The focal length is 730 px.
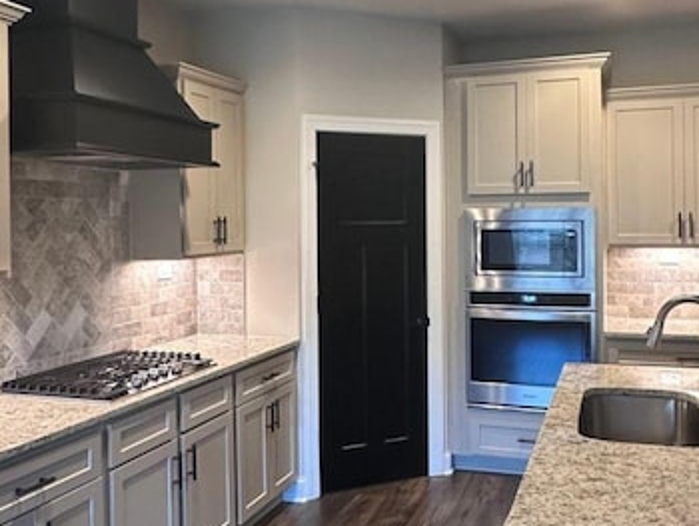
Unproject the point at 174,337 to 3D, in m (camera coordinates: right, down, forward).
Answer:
(-0.96, 0.40, 4.10)

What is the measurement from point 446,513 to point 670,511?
2.54 m

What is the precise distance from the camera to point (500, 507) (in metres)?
4.08

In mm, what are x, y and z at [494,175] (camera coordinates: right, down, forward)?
(888, -542, 4446)

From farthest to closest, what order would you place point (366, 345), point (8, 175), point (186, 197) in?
point (366, 345) > point (186, 197) > point (8, 175)

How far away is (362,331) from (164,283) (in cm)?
117

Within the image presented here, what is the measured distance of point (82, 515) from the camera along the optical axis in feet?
8.42

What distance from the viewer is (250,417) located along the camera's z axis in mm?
3671

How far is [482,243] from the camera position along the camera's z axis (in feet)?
14.7

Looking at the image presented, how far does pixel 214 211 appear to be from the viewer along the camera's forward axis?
3.90 metres

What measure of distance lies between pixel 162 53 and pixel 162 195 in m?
0.86

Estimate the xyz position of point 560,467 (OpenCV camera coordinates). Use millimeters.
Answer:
(540, 518, 1899)

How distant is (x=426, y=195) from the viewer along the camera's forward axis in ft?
14.6

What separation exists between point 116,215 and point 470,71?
88.9 inches

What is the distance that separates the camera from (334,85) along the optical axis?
420 centimetres

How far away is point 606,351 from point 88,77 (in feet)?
10.3

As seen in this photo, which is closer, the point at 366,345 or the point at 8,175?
the point at 8,175

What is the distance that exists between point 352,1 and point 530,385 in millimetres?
2469

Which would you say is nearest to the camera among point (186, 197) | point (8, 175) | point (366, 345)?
point (8, 175)

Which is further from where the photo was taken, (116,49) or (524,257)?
(524,257)

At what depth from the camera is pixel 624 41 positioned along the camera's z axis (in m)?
4.74

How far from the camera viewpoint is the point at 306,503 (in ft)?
13.7

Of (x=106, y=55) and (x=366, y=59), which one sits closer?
(x=106, y=55)
